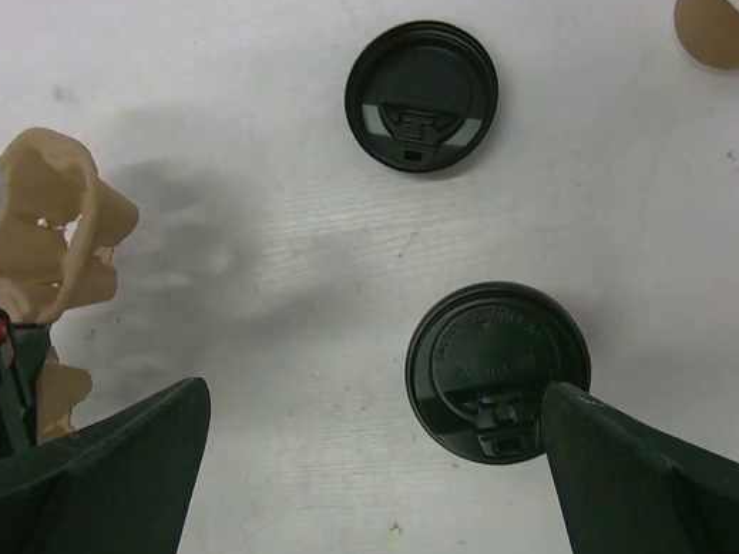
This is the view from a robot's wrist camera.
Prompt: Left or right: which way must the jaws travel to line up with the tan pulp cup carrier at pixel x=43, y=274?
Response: left

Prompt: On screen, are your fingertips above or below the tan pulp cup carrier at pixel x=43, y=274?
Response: below

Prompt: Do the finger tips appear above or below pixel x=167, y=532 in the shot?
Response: above

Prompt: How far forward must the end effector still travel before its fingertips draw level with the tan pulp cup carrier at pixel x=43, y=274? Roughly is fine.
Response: 6 inches

